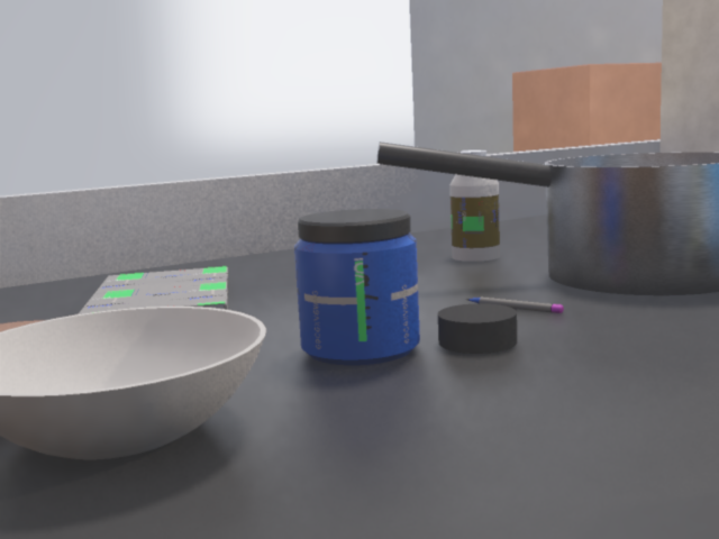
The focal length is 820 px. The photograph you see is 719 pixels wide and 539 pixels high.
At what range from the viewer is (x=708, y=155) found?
852mm

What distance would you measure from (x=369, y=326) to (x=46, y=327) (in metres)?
0.21

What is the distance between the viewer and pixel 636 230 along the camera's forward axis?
72.2 cm

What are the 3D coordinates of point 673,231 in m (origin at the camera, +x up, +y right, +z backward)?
(0.033, 0.275, -0.714)

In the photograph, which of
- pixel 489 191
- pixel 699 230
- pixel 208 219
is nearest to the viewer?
pixel 699 230

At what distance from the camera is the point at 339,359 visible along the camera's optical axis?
567mm

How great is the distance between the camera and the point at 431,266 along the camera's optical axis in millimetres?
920

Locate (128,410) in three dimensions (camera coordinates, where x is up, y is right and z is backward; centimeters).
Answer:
(-6.7, -11.0, -38.9)

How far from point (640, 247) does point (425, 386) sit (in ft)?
1.01

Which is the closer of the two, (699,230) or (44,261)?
(699,230)

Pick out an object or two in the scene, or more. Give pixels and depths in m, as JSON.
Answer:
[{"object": "jar", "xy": [357, 285], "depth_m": 0.554}, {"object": "pen", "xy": [520, 304], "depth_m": 0.701}, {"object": "bowl", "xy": [116, 363], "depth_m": 0.530}, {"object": "bottle", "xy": [474, 217], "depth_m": 0.929}]

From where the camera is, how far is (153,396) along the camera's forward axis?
0.39 meters

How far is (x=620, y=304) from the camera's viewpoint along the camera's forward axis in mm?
702

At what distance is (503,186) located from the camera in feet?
4.19

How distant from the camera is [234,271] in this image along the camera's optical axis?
0.96 m

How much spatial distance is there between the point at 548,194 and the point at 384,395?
374 millimetres

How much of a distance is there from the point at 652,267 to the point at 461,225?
10.30 inches

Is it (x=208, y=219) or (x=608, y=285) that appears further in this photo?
(x=208, y=219)
